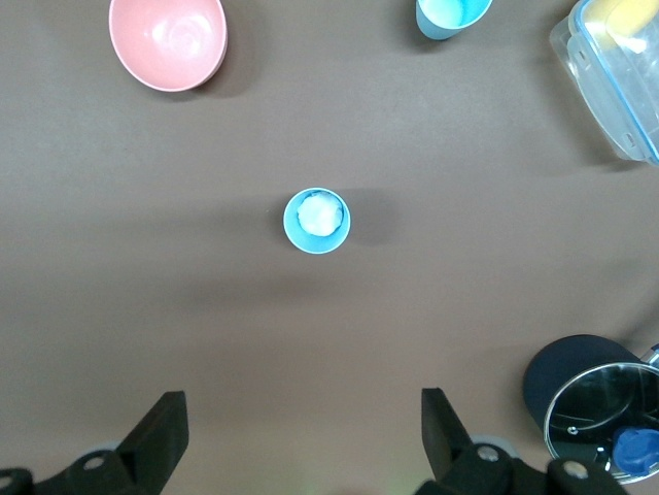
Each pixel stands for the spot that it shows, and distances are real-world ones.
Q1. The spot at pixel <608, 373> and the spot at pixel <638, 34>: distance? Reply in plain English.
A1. Straight line: 411mm.

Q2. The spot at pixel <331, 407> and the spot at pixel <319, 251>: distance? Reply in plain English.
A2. Straight line: 266mm.

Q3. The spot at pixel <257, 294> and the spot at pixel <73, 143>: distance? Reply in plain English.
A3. Straight line: 323mm.

